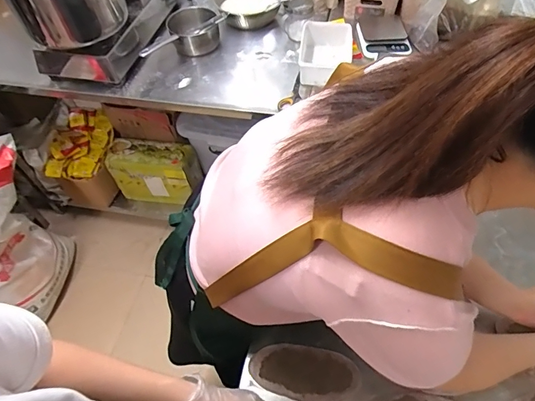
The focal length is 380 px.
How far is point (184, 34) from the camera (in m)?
1.174
